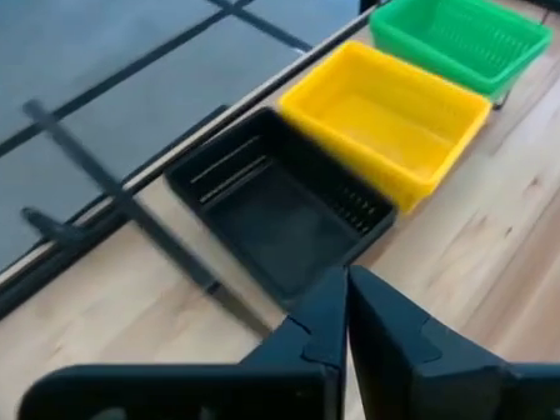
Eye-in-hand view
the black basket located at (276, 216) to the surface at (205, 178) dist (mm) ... 73
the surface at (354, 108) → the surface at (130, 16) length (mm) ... 2212
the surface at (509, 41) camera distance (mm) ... 420
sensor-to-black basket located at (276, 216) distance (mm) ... 375
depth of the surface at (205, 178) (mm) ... 360
